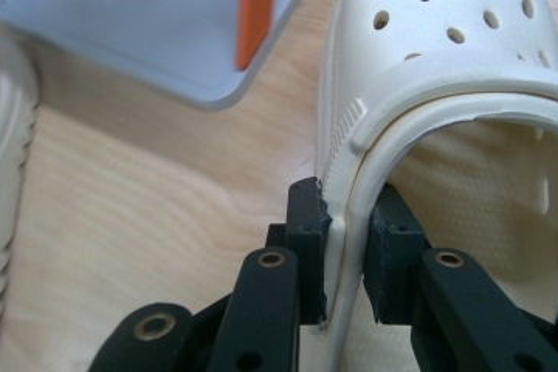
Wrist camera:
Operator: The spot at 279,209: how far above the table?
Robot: 0.0 inches
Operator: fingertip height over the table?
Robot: 3.5 inches
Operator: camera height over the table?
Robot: 7.8 inches
